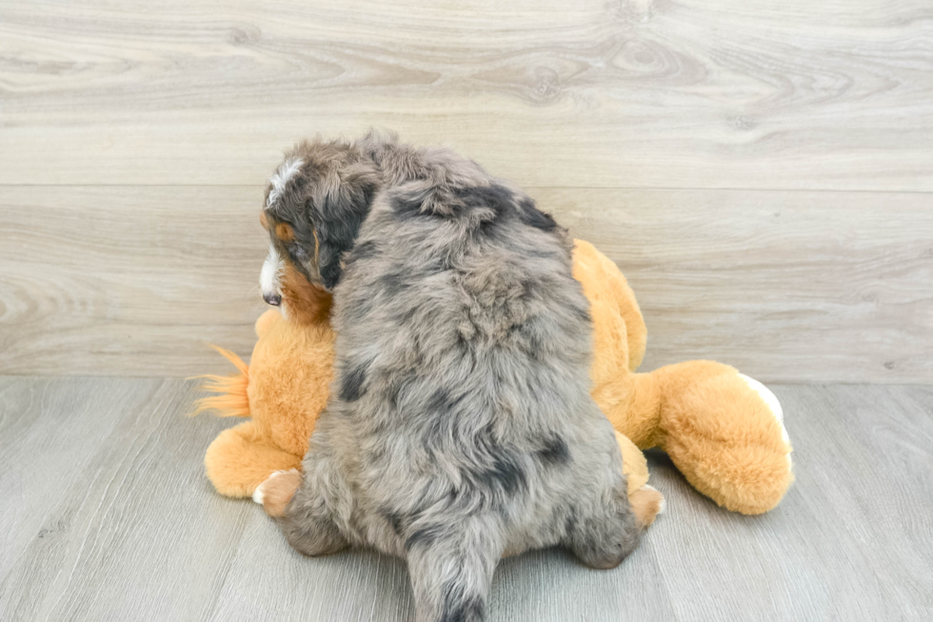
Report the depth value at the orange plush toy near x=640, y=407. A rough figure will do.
Roughly 25 in
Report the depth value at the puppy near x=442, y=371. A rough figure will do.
Roughly 18 in
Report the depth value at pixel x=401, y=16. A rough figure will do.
Roughly 25 in
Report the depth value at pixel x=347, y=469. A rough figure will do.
Roughly 20 in
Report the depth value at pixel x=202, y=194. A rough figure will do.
Roughly 27 in
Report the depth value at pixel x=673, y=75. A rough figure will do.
Roughly 25 in
